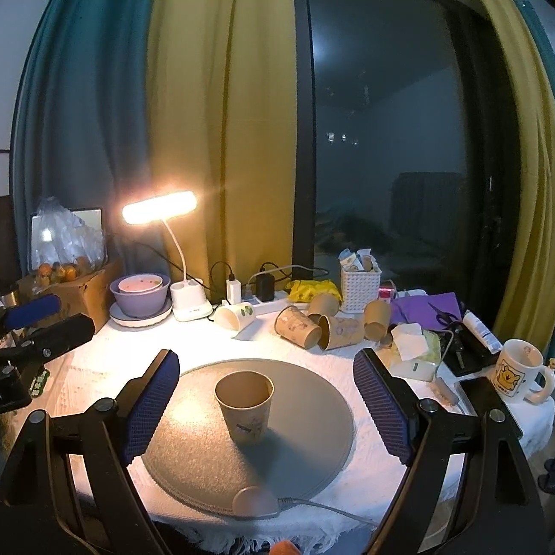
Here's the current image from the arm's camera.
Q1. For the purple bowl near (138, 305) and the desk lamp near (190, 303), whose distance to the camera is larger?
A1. the desk lamp

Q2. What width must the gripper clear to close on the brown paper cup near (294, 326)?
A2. 6.1 centimetres

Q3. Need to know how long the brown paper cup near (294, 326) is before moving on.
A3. 9.9 centimetres

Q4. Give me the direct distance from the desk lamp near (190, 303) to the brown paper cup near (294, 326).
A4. 30.3 centimetres

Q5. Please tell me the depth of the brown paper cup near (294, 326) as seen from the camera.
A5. 52.3 centimetres

